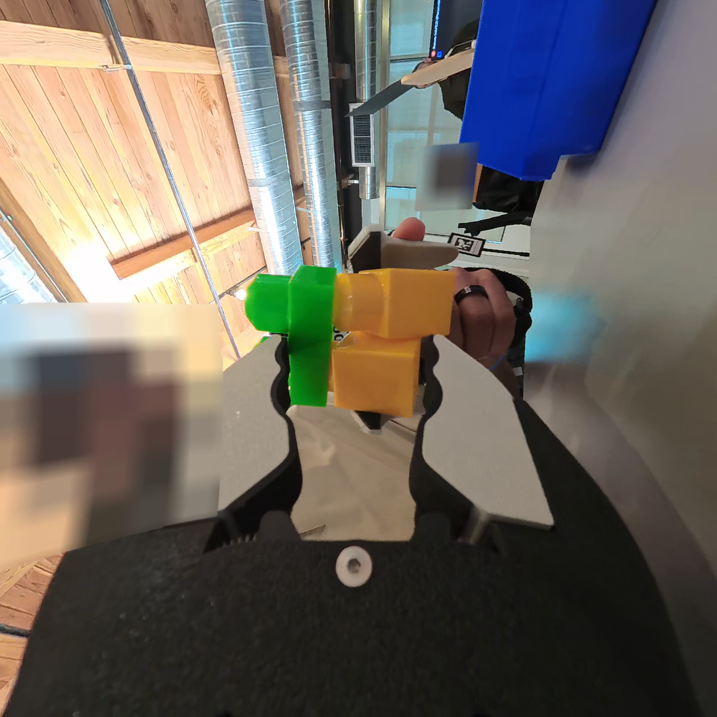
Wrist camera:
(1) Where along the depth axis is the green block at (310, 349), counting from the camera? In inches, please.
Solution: 5.2 inches.
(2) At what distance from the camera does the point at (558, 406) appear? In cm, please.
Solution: 17.2 centimetres.
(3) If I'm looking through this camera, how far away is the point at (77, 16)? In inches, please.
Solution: 72.4 inches.
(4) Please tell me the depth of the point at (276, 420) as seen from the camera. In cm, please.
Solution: 8.2 centimetres.
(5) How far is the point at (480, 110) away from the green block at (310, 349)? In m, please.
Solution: 0.243 metres.
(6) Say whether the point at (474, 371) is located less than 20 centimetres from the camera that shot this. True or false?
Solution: True.
